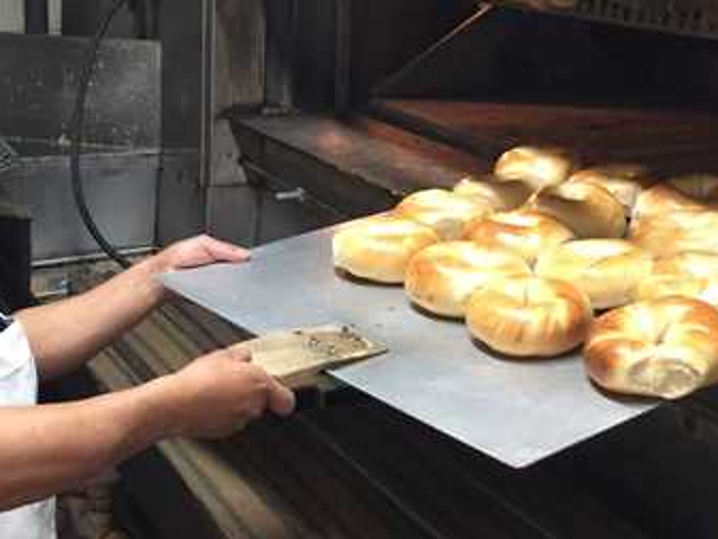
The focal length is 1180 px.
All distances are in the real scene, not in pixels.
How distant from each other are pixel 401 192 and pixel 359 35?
1.93 feet

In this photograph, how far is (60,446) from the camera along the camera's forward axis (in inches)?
42.7

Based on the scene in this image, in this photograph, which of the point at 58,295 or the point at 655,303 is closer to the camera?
the point at 655,303

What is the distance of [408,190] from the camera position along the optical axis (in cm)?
157

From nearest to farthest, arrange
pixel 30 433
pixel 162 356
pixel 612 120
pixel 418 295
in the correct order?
pixel 30 433 < pixel 418 295 < pixel 162 356 < pixel 612 120

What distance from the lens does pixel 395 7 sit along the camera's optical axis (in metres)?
2.04

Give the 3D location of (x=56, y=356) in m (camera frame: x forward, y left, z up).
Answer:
(1.50, 0.39, -0.11)

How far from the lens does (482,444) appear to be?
970 mm

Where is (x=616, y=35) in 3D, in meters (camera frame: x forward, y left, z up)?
(2.25, -0.47, 0.44)

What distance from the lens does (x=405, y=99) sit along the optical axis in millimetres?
2096

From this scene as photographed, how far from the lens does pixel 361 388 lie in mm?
1074

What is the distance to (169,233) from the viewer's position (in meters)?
2.22

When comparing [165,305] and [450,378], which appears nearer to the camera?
[450,378]

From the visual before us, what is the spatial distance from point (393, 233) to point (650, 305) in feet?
1.10

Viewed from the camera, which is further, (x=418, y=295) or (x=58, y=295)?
(x=58, y=295)

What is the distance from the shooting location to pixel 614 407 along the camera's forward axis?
1050mm

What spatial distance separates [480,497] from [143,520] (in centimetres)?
58

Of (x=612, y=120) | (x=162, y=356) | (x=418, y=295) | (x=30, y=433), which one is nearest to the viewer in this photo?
(x=30, y=433)

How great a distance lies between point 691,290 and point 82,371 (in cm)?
86

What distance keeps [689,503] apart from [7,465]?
0.66 m

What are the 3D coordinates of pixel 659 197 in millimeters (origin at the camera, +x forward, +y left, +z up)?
(1471, -358, 88)

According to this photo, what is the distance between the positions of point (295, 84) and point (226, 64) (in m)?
0.13

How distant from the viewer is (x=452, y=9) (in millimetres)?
2105
